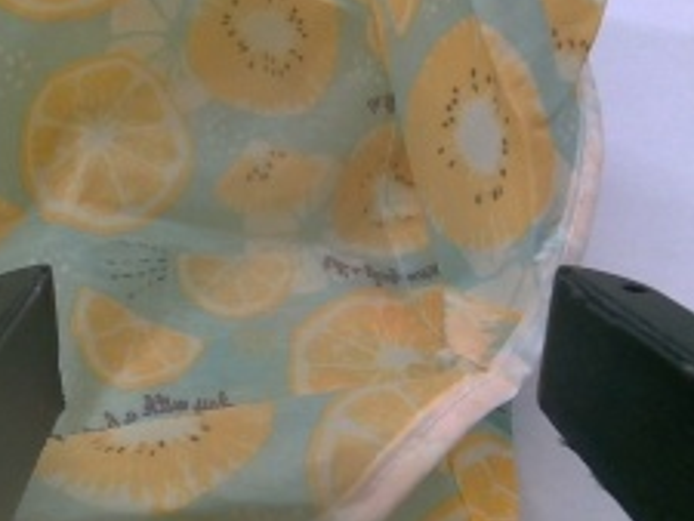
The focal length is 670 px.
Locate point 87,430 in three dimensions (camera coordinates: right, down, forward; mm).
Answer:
(-56, 37, 138)

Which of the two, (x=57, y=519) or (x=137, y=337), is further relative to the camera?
(x=137, y=337)

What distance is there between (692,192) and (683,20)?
0.11m

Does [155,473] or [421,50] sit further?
[421,50]

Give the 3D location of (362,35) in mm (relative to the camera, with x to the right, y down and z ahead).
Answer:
(4, -63, 192)

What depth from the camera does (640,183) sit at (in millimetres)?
240

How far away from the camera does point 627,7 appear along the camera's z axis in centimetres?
31.5

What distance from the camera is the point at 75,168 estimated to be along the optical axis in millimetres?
157

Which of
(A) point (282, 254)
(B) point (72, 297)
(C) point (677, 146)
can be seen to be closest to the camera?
(B) point (72, 297)

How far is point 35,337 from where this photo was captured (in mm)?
85

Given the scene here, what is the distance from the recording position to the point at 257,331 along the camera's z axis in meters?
0.17

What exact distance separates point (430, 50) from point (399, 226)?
2.06 inches

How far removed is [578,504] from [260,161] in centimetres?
11.5

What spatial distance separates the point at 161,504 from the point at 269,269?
2.97 inches

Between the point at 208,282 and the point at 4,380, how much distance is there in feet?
0.32

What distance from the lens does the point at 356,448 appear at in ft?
0.41

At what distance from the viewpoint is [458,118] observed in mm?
158

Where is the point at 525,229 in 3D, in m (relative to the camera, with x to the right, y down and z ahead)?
(0.035, -0.006, 0.142)

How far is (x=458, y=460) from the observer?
151 millimetres

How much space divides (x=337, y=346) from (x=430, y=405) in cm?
4.4

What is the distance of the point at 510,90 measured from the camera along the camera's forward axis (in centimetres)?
14.5

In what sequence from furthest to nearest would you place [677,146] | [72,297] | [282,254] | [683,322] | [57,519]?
[677,146], [282,254], [72,297], [57,519], [683,322]

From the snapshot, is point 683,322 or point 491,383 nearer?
point 683,322
